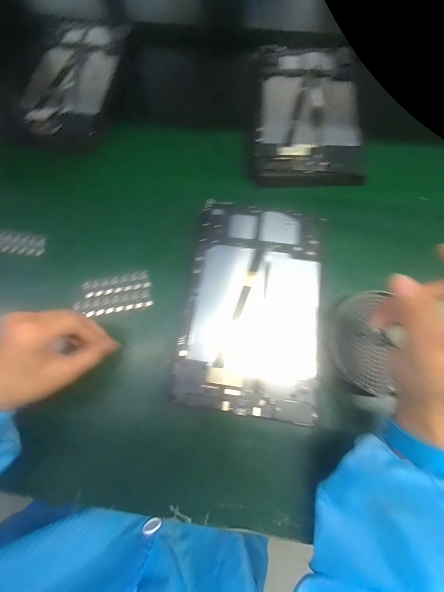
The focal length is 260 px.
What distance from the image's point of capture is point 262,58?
0.400 m

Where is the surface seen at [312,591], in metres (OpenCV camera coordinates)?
(0.078, 0.253, 0.219)

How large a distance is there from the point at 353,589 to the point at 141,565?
0.178 m

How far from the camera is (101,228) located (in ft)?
1.544

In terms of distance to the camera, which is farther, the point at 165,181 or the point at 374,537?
the point at 165,181

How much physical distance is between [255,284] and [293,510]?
0.230m

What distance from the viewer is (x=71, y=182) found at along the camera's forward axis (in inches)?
16.00

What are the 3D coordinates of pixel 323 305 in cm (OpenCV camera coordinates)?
(11.7, 1.1, 29.3)

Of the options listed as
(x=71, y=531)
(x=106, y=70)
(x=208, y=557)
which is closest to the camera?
(x=71, y=531)

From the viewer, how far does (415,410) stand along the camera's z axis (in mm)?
194

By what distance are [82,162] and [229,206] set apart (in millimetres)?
259

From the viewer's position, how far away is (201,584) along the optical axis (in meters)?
0.255

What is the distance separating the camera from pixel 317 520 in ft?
0.761

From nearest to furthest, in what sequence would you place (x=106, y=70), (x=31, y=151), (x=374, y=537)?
(x=374, y=537) → (x=31, y=151) → (x=106, y=70)

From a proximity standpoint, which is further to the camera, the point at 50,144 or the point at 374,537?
the point at 50,144

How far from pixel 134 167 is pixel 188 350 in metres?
0.356

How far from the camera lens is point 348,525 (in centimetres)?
21.3

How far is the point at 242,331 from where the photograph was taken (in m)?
0.279

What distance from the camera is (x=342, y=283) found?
0.973 feet

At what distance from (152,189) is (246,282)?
0.315 m

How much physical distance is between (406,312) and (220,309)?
0.555ft

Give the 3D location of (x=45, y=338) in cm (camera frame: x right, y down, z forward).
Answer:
(-15.6, 3.8, 22.6)

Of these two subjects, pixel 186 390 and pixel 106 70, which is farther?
pixel 106 70
